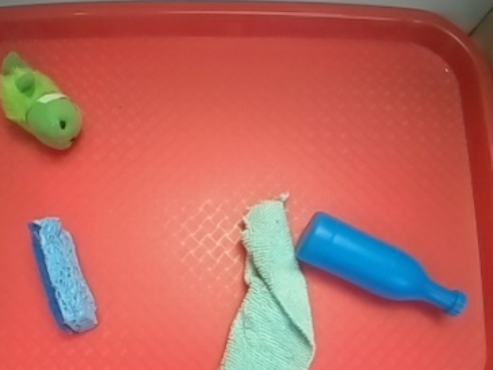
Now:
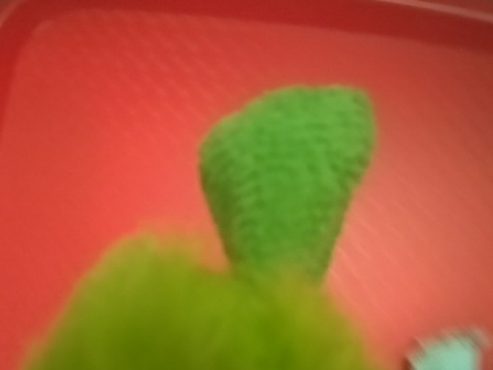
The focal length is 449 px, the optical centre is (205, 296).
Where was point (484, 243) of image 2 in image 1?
[282, 146]
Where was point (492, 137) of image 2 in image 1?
[274, 83]
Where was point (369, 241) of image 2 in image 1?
[208, 156]
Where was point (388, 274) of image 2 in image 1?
[225, 174]
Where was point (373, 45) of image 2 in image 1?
[190, 41]
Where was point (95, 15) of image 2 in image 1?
[8, 45]
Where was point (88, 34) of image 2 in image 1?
[5, 56]
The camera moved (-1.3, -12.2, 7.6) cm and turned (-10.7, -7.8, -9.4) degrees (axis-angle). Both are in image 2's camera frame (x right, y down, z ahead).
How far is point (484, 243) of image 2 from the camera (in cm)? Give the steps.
Match in image 1: (282, 146)
Lens distortion: too large to triangulate
Depth ≈ 19.9 cm
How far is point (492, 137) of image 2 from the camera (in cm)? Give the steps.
Match in image 1: (274, 83)
Lens distortion: too large to triangulate
Depth ≈ 19.5 cm
